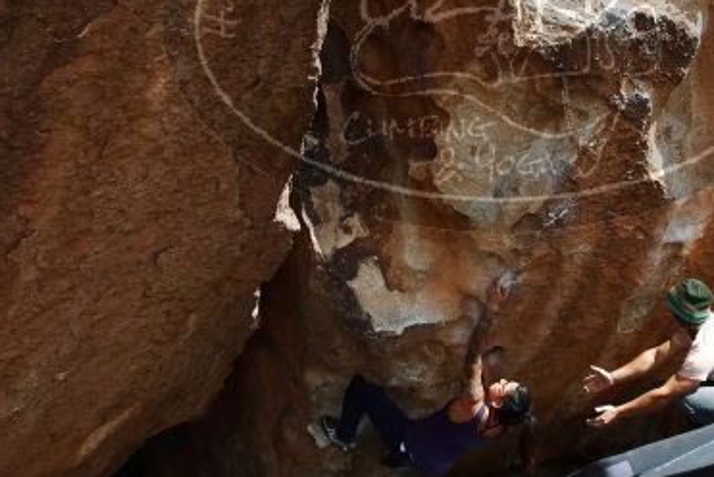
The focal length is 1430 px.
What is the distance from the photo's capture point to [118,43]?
10.0 feet

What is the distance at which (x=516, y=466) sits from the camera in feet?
16.0

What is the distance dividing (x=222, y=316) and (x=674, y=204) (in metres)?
1.31

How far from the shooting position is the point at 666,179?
3924 mm

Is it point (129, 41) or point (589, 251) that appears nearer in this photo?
point (129, 41)

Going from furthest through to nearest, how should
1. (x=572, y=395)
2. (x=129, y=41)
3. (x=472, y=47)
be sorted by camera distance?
(x=572, y=395)
(x=472, y=47)
(x=129, y=41)

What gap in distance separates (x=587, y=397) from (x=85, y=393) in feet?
5.25

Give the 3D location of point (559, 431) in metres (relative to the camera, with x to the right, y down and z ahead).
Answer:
(0.67, 0.64, 4.69)

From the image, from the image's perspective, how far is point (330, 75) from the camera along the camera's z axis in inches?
154

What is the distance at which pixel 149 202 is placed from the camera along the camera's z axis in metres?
3.42

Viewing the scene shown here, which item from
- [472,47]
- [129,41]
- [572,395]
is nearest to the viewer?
[129,41]

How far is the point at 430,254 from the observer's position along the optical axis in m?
4.02

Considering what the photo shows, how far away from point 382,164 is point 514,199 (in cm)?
38

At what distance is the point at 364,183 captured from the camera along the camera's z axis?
3962 millimetres

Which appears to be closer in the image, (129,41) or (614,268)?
(129,41)

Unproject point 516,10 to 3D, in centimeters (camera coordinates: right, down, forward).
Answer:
(40, -57, 355)

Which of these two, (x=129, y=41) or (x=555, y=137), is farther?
(x=555, y=137)

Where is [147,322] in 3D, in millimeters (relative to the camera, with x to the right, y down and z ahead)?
(-536, 216, 3751)

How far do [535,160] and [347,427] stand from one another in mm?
1010

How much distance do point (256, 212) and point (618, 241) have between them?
3.40 ft

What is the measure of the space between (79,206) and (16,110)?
0.33 metres

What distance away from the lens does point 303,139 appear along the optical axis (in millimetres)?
3630

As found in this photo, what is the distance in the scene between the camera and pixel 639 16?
11.8 feet
